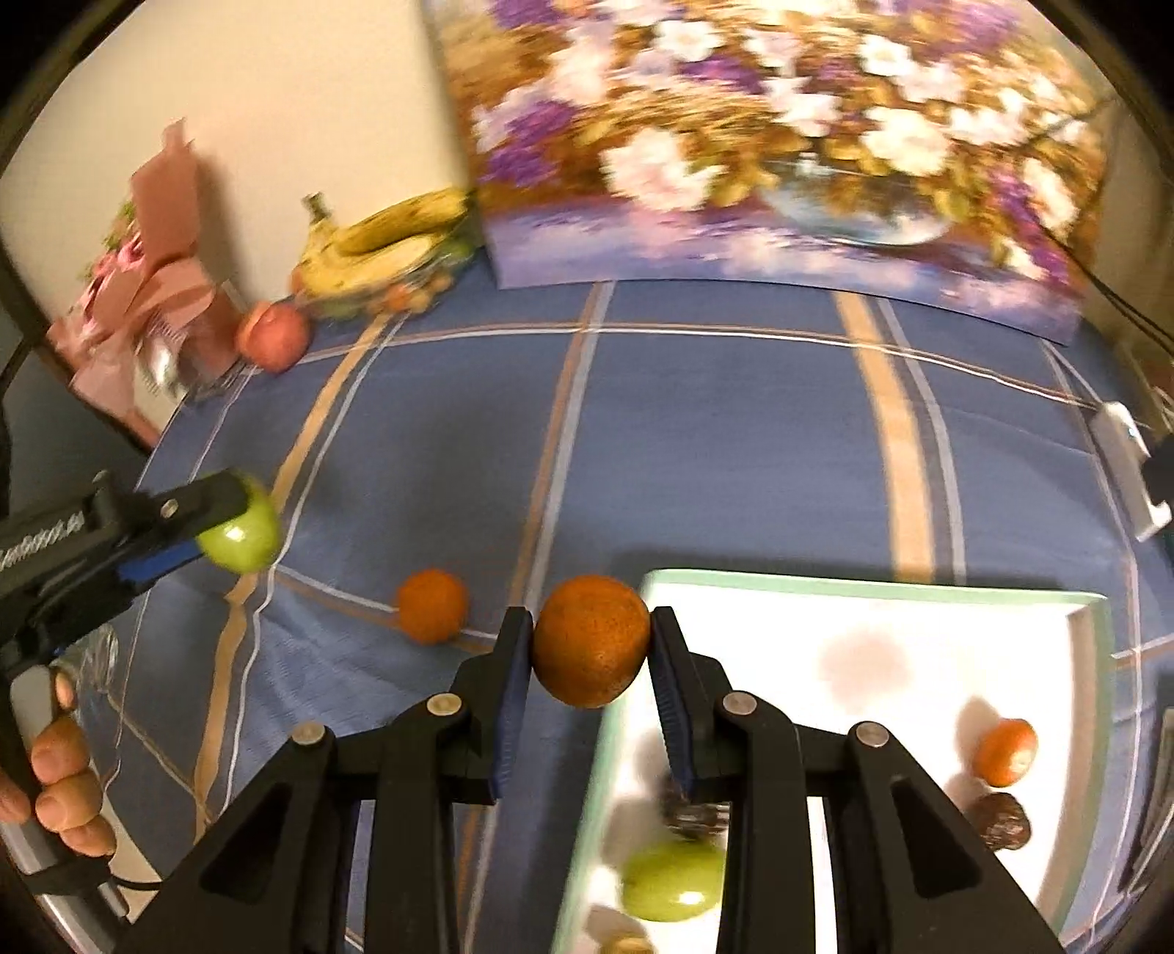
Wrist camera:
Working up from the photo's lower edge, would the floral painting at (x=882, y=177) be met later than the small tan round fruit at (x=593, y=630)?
yes
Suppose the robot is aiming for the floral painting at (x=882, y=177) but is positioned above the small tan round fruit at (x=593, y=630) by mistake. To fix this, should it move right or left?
right
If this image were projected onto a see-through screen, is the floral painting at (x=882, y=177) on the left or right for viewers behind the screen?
left
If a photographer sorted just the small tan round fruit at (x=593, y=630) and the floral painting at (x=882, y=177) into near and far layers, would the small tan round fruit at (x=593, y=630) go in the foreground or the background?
the foreground
